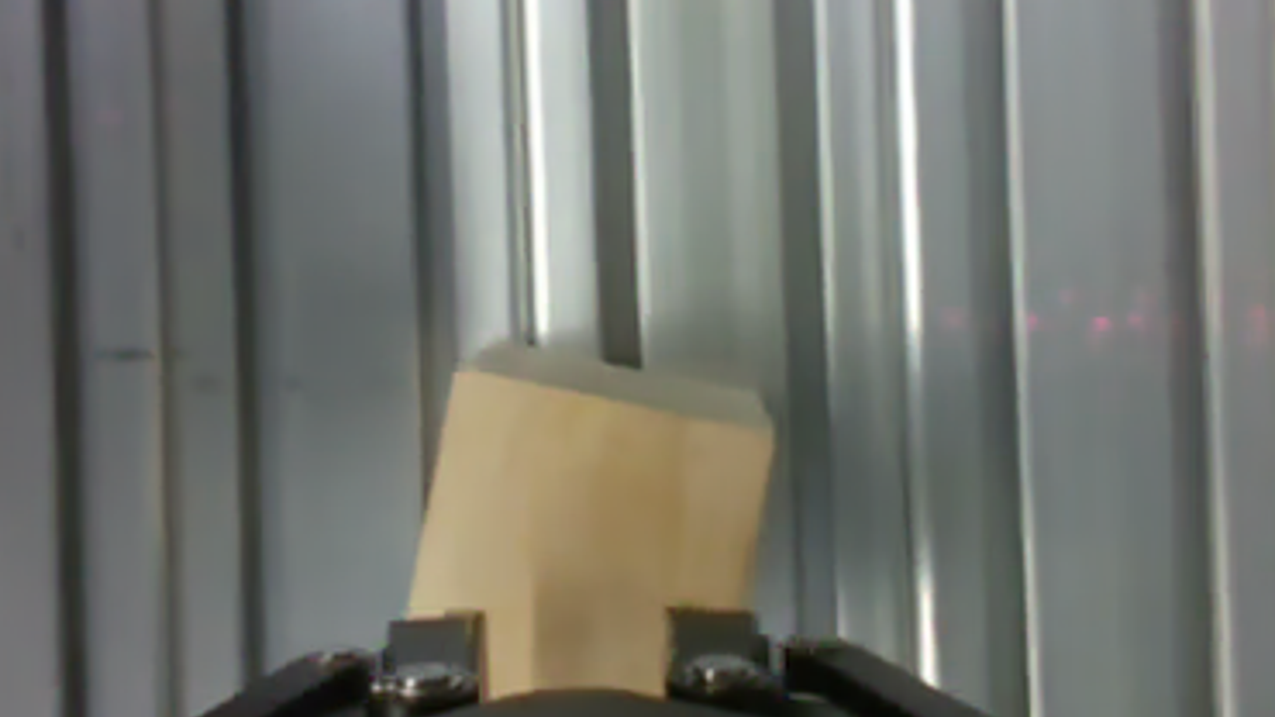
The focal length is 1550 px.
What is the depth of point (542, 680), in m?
0.273
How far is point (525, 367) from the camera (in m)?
0.299
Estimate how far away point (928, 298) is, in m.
0.330
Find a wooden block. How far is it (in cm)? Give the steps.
Pixel: (608, 460)
Endpoints: (428, 507), (752, 571)
Size in pixels = sqrt((752 - 428)**2 + (571 - 507)**2) = 330 px
Real size ~ 5.8 cm
Depth = focal length * real size / size in pixels = 1550 * 5.8 / 330 = 27.2 cm
